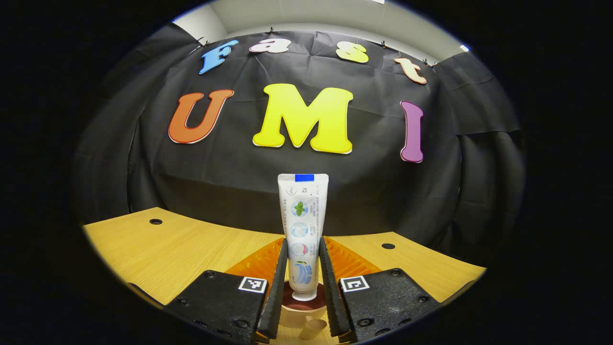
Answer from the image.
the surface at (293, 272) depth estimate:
11.6 cm
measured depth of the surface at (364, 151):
53.1 cm
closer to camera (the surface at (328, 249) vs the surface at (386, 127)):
the surface at (328, 249)
